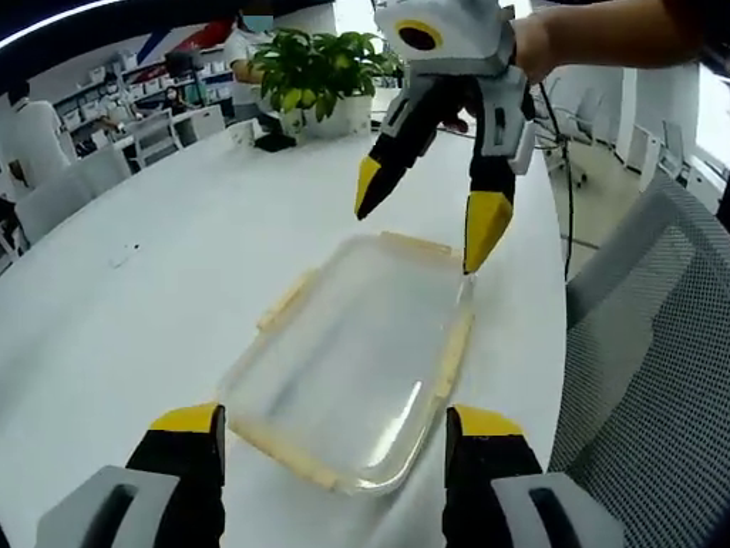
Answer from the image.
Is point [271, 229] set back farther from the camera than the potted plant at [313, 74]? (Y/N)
N.

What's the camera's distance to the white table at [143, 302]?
Looks like 29.1 centimeters.

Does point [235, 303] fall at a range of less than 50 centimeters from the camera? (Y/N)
Y.

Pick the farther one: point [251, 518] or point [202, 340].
That's point [202, 340].

